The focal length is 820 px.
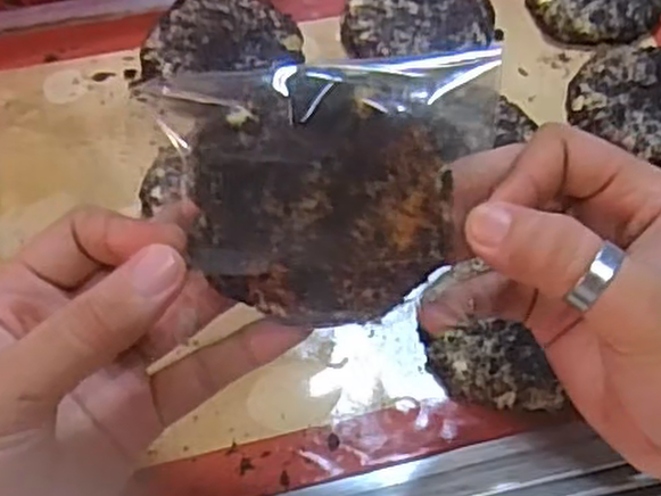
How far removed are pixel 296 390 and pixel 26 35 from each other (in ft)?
0.906

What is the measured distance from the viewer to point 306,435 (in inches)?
13.62

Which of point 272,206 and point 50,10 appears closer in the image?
point 272,206

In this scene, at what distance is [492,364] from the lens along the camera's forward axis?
34.4 cm

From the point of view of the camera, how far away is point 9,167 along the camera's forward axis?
43.6 centimetres

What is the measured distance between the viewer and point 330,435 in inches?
13.53

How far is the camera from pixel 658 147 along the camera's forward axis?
0.407m

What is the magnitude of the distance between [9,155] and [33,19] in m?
0.104

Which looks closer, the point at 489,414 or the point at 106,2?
the point at 489,414

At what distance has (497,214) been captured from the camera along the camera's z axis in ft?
0.839

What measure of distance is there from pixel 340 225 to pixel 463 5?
0.256 meters

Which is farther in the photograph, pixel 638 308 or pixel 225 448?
pixel 225 448

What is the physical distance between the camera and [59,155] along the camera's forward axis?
1.441ft

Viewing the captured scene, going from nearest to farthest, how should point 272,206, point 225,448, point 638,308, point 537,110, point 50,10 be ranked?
point 638,308 < point 272,206 < point 225,448 < point 537,110 < point 50,10

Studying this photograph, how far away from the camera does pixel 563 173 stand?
272 mm

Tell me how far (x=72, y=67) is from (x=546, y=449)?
0.329 metres

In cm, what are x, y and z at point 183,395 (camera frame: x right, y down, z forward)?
(-4.9, 4.9, 27.8)

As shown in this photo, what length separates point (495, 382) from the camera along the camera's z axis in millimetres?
339

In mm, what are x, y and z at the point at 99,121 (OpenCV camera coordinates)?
(-122, -67, 451)

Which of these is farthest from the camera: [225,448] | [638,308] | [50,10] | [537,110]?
[50,10]

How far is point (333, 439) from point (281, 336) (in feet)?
0.285

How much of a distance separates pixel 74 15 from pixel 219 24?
0.315 feet

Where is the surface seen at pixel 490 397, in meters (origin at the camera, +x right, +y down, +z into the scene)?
(0.067, 0.063, 0.339)
